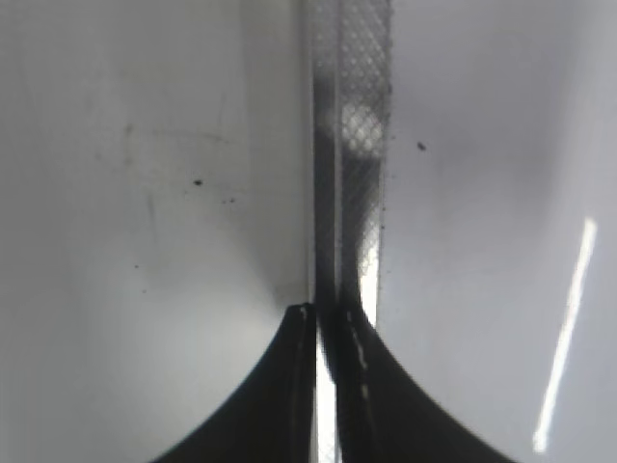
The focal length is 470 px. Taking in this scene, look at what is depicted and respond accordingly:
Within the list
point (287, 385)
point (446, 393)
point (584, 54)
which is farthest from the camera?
point (446, 393)

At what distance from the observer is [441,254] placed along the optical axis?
0.119 m

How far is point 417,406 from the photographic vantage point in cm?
7.6

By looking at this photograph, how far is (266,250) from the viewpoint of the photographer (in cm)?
11.5

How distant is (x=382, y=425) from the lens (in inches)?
2.75

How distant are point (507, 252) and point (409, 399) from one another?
59 millimetres

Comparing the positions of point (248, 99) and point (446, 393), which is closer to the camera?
point (248, 99)

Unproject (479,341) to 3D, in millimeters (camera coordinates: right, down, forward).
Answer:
(47, 35, 132)

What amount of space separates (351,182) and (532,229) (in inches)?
1.91

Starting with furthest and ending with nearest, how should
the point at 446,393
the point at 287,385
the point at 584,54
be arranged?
the point at 446,393 → the point at 584,54 → the point at 287,385

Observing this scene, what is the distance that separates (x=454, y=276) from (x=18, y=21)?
0.114 metres

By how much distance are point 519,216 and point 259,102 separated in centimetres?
6.9

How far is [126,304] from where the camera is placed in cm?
12.0

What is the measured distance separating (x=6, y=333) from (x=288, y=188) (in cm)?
8.1

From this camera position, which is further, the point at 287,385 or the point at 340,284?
the point at 340,284

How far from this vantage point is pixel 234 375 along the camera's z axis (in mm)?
132

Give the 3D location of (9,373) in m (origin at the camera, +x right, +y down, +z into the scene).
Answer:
(-0.079, 0.041, 0.125)

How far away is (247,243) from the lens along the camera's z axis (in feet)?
0.376

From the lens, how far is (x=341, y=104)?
102mm

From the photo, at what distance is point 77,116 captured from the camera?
0.101 metres

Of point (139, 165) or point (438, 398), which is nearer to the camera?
point (139, 165)

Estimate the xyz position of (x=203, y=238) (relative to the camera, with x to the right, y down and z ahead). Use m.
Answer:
(-0.025, 0.006, 0.114)

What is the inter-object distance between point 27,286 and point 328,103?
0.085 m
